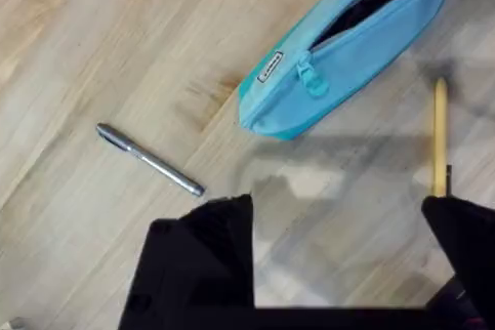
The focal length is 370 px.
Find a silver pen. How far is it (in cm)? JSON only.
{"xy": [110, 133], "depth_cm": 41.6}
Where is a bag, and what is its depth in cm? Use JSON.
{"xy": [363, 24], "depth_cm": 28.1}
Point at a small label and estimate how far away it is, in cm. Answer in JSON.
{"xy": [272, 65], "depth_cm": 34.5}
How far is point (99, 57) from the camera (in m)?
0.424
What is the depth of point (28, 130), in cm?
44.3
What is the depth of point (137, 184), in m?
0.420
